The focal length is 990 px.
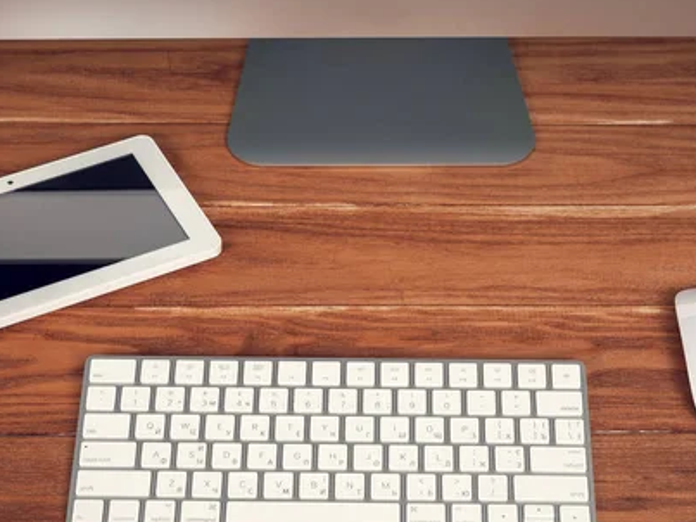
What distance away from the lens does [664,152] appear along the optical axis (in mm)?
781

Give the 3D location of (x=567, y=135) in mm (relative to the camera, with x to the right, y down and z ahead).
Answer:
(175, -100, 793)

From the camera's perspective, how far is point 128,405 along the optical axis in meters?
0.62

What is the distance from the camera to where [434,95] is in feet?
2.61

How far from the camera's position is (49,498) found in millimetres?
589

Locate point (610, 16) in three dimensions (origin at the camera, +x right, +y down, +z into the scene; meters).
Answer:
(0.18, -0.17, 0.69)

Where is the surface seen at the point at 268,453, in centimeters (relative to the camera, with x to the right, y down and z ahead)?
(-5, 12, 60)

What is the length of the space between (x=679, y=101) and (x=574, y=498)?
1.27 ft

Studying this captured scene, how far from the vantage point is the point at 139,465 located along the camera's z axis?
59 cm

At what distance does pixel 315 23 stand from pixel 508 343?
10.2 inches

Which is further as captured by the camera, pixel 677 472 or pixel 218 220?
pixel 218 220

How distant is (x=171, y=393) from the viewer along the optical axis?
0.62 m

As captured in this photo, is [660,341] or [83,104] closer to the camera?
[660,341]

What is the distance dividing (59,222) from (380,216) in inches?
9.2

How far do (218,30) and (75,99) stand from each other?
0.60 feet

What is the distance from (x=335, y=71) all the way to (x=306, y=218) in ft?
0.48

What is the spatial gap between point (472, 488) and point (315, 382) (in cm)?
12

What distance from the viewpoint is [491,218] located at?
74 cm

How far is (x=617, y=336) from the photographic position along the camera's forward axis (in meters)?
0.67

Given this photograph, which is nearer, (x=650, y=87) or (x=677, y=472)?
(x=677, y=472)

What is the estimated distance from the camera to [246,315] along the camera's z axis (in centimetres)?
68
